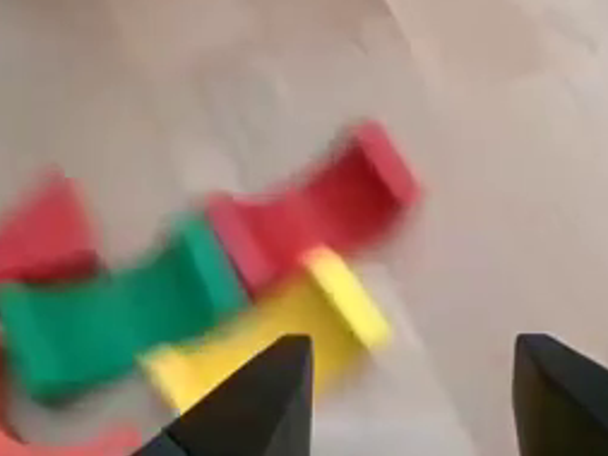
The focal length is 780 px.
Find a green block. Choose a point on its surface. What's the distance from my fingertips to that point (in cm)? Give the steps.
Where the fingertips would meet: pixel (412, 361), depth: about 10.9 cm
Green block: pixel (80, 330), depth: about 20.9 cm
Ahead = object depth - fingertip depth = 20.9 - 10.9 = 10.0 cm
Right of the fingertips: about -8.0 cm
Down from the fingertips: about 0.9 cm
Distance = sqrt(ahead^2 + right^2 + down^2) = sqrt(10.0^2 + (-8.0)^2 + 0.9^2) = 12.8 cm
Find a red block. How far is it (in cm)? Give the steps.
Location: (337, 210)
Edges: (230, 251), (404, 165)
Apparent span = sqrt((404 - 230)^2 + (251 - 165)^2) = 194 px
Physical span: about 5.8 cm
Depth = focal length * physical span / apparent span = 780 * 5.8 / 194 = 23.3 cm
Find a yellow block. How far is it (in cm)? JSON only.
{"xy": [320, 308], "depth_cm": 21.7}
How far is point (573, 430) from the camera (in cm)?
8.2
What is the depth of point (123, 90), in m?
0.258
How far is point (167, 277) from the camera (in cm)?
22.2
